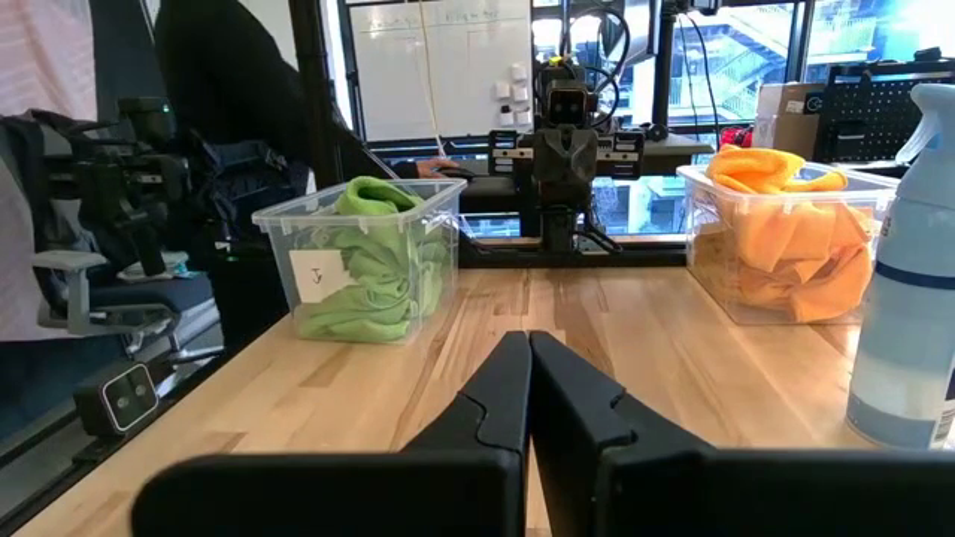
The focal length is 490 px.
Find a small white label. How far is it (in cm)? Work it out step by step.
Pixel: (320, 269)
Endpoints: (317, 251), (328, 296)
Size in the image = √((328 - 317)² + (296 - 251)²) = 46 px
Actual size ≈ 5.5 cm
Distance from the camera = focal length × actual size / size in the image = 490 × 5.5 / 46 = 58.6 cm
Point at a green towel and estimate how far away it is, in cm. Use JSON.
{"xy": [366, 313], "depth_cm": 55.3}
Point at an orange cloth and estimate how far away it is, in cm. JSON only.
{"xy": [797, 255], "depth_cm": 49.2}
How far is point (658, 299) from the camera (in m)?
0.623
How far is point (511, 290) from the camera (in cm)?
68.6
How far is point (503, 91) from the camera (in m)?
3.342
